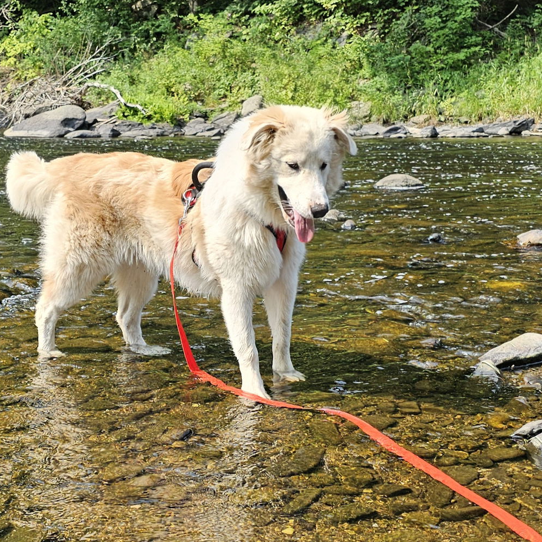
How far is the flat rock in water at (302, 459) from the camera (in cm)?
376.4
